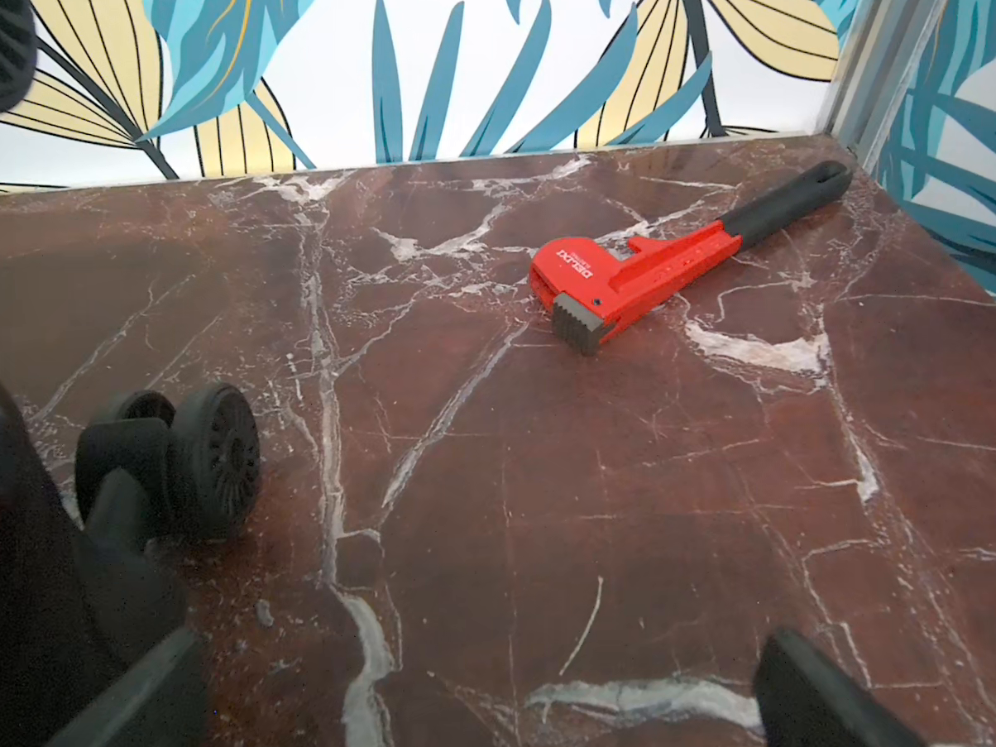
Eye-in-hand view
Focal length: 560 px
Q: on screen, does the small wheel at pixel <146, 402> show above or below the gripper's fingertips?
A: above
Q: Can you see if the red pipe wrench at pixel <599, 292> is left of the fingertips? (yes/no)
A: no
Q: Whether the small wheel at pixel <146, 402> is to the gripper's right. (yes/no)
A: no
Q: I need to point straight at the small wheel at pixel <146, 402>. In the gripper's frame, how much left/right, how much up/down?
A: left by 12.8 cm, down by 2.7 cm
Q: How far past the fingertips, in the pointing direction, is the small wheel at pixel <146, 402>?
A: ~11.7 cm
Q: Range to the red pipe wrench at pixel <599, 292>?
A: ~27.1 cm
